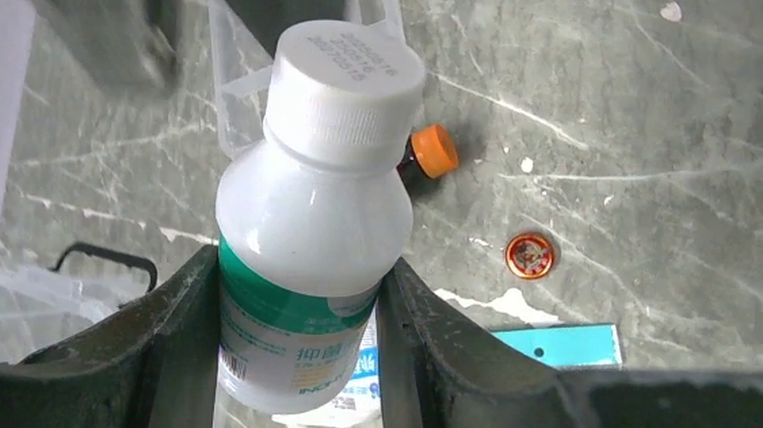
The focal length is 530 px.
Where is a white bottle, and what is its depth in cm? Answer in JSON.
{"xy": [312, 206], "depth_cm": 10.3}
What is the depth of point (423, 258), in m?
0.332
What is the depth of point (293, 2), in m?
0.146
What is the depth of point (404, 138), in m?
0.102
